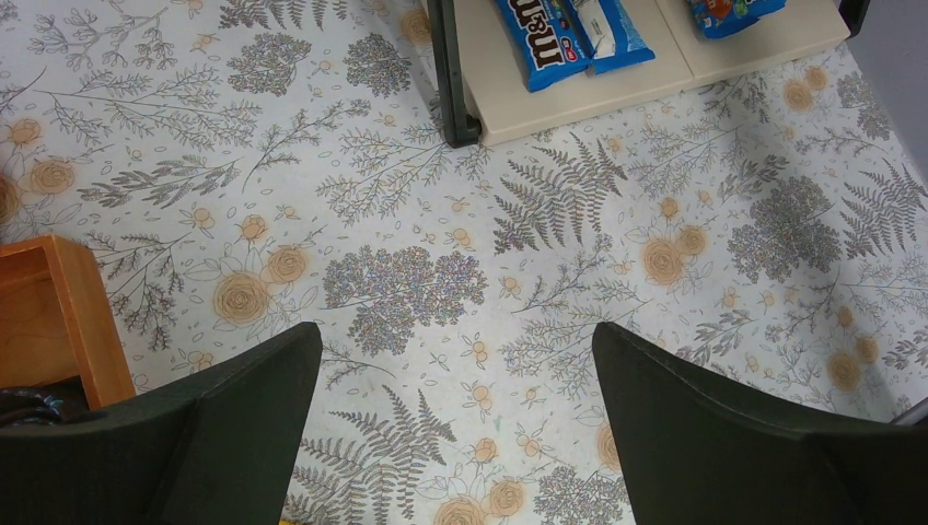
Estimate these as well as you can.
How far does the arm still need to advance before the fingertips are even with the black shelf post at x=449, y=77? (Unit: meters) 0.27 meters
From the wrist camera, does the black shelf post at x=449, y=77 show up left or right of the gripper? left
